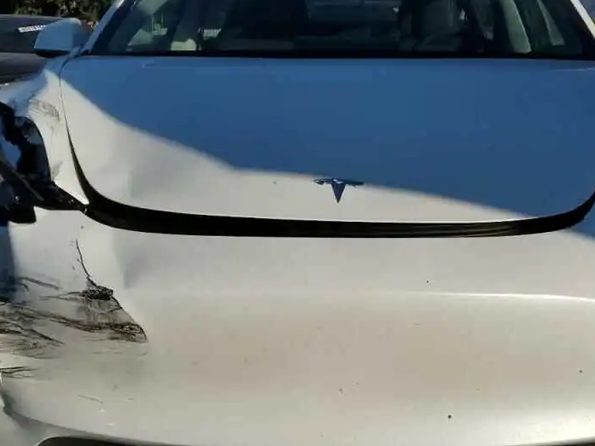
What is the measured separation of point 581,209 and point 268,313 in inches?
24.6

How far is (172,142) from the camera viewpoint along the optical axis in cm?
194

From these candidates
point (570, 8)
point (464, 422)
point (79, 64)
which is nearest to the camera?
point (464, 422)

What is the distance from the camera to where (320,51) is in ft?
8.46

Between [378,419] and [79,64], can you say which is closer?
[378,419]

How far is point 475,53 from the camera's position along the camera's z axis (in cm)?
261

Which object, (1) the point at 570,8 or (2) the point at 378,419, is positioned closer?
(2) the point at 378,419

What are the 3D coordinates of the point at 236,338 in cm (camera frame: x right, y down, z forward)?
(-10, 20, 161)

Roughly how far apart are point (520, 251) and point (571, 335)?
172 mm

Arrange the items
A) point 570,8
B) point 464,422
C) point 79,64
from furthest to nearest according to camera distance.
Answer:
point 570,8
point 79,64
point 464,422

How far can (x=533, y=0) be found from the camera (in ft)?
9.85

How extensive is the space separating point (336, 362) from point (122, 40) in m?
1.52

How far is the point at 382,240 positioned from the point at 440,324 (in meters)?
0.19

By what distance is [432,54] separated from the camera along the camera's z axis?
102 inches

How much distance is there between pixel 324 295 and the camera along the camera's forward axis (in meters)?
1.59

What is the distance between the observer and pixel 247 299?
160cm

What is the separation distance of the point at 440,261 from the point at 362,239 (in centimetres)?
15

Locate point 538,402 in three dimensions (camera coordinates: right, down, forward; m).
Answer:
(0.42, 0.32, 1.62)

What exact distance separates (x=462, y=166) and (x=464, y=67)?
22.6 inches

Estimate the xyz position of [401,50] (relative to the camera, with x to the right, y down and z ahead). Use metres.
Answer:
(0.29, -0.48, 2.63)

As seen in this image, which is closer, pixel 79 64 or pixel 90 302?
pixel 90 302

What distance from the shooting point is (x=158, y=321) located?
5.33 feet

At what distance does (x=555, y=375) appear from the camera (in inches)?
63.3
